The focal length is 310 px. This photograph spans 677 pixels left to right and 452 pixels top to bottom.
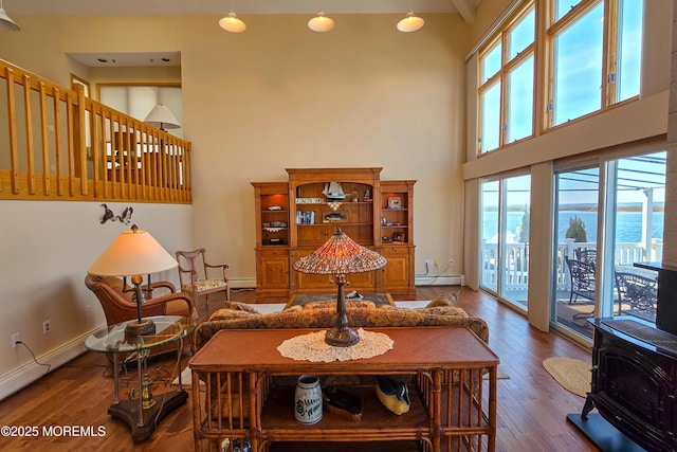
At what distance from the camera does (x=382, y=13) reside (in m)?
5.62

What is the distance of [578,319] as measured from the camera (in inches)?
135

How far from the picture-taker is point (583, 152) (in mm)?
3102

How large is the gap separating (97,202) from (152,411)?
2548mm

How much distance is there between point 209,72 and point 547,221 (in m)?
5.96

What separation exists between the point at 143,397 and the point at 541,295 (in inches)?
165

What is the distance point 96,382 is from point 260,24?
593 centimetres

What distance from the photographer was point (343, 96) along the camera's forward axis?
573 centimetres

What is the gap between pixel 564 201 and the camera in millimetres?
3535

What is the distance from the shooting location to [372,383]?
1.98 metres

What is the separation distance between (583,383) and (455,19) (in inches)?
235

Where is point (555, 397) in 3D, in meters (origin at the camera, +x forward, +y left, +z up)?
(2.42, -1.73, -1.36)

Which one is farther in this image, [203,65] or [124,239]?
[203,65]

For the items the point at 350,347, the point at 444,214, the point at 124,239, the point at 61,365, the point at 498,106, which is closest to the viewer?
the point at 350,347

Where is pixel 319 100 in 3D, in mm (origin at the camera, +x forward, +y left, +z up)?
(5719, 347, 2359)

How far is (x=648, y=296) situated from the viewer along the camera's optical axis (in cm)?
265

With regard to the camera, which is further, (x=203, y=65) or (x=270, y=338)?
(x=203, y=65)

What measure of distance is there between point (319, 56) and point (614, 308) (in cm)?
567

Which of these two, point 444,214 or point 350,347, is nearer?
point 350,347

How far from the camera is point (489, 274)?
5352mm

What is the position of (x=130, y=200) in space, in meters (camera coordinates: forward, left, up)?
(4.03, 2.75, 0.34)

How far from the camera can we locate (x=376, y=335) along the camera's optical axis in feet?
6.04

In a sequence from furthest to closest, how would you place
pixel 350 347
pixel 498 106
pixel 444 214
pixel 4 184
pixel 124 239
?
pixel 444 214 > pixel 498 106 > pixel 4 184 > pixel 124 239 > pixel 350 347
